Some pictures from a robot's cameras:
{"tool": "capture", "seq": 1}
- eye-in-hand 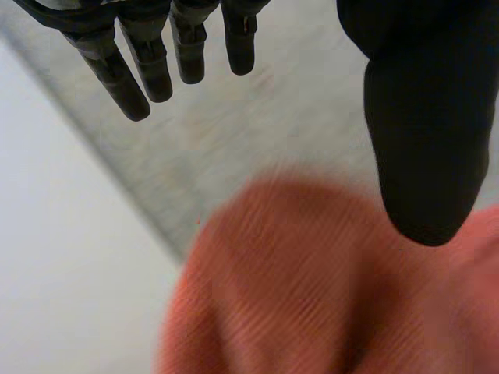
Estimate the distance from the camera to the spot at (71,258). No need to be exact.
Approximately 22 inches
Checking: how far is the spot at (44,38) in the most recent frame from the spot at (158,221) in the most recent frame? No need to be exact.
Approximately 15 inches
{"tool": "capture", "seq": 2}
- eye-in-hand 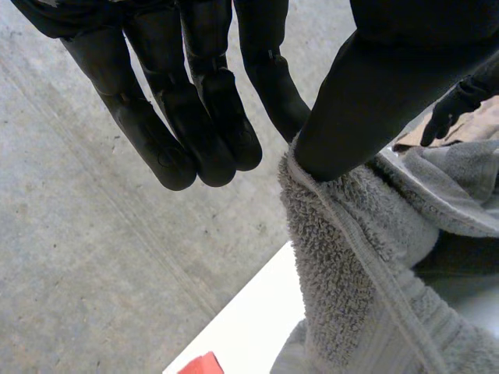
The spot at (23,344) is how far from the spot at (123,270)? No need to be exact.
Approximately 7 inches
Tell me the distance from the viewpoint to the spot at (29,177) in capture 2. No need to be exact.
Approximately 21 inches
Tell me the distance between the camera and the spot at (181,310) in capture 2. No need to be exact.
Approximately 25 inches
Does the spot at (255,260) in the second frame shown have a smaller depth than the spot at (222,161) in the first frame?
Nope
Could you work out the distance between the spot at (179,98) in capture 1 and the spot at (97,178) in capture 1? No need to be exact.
Approximately 8 inches
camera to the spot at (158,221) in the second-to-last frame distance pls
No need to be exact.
Approximately 21 inches
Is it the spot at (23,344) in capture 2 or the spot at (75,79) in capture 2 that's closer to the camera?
The spot at (23,344) in capture 2
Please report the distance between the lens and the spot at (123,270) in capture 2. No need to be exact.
Approximately 23 inches
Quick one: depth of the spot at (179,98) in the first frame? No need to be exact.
Approximately 20 inches
